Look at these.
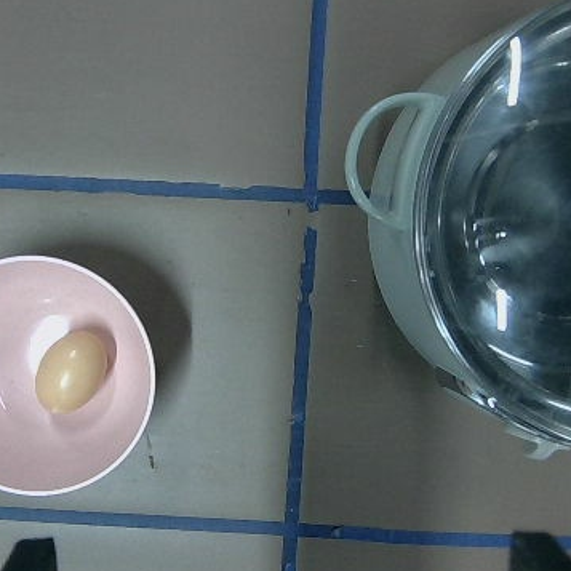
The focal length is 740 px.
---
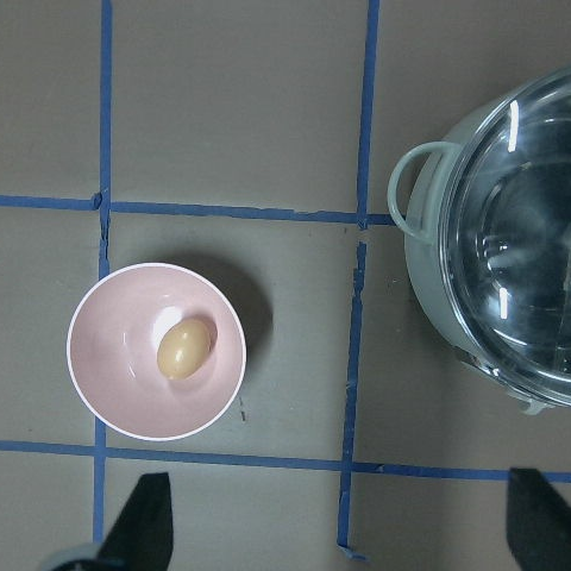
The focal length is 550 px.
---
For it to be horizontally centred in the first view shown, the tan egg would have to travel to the right.
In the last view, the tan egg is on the left.
